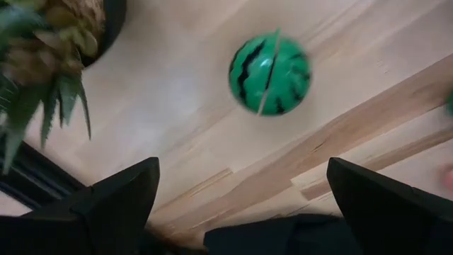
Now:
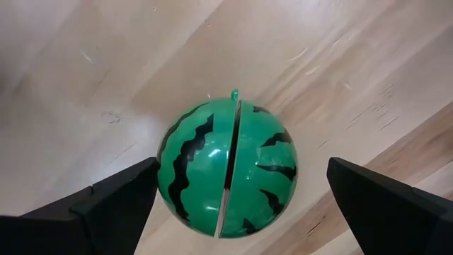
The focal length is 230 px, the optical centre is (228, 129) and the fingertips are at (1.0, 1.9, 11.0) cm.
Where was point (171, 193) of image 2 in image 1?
[239, 80]
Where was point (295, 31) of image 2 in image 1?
out of view
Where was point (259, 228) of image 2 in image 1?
[286, 111]
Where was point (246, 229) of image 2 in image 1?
[278, 109]
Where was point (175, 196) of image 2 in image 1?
[241, 83]
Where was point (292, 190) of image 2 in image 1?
[306, 88]
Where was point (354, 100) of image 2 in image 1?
[361, 51]
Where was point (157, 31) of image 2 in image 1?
out of view
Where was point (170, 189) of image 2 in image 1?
[238, 79]
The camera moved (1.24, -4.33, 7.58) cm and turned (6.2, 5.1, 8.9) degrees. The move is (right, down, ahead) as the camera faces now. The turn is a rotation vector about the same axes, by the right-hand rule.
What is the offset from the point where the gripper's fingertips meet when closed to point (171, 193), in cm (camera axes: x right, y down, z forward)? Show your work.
Match in image 1: (239, 80)
Lens distortion: small
Without the rotation = (239, 80) rotated by (-6.2, -5.1, -8.9) degrees = (213, 106)
Disparity in y = 106 − 193 = -87 px
Pixels from centre = 106 − 129 = -23 px
Depth = (focal length × move down − pixels from centre × move ahead) ÷ disparity = (230 × (-4.33) − (-23) × 7.58) ÷ (-87) = (-995.9 − (-174.34)) ÷ (-87) = -821.56 ÷ (-87) = 9.4 cm
Right of the camera = (x − centre x) × depth ÷ focal length = (171 − 228) × 9.4 ÷ 230 = -2.3 cm
Down from the camera = (y − centre y) × depth ÷ focal length = (193 − 129) × 9.4 ÷ 230 = 2.6 cm
From the fingertips = (right, down, depth) − fingertips = (-2.3, 2.6, 9.4) − (1.0, 1.9, 11.0) = (-3.3, 0.7, -1.6) cm
If I closed now, would that point be between the fingertips? maybe
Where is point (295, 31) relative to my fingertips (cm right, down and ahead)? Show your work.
Match in image 1: out of view, so can't triangulate
Depth by eye ≈ 11.5 cm
Right of the camera = (x − centre x) × depth ÷ focal length = (295 − 228) × 11.5 ÷ 230 = 3.4 cm
Down from the camera = (y − centre y) × depth ÷ focal length = (31 − 129) × 11.5 ÷ 230 = -4.9 cm
From the fingertips = (right, down, depth) − fingertips = (3.4, -4.9, 11.5) − (1.0, 1.9, 11.0) = (2.4, -6.8, 0.5) cm
If I closed now, would that point be between the fingertips? no
